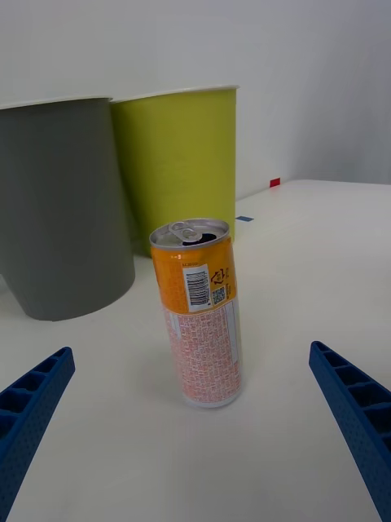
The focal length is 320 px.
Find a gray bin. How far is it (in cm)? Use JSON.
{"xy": [61, 208], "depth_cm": 32.8}
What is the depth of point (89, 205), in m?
0.345
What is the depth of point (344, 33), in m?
0.825
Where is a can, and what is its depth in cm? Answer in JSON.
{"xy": [203, 313], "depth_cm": 20.0}
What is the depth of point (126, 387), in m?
0.268
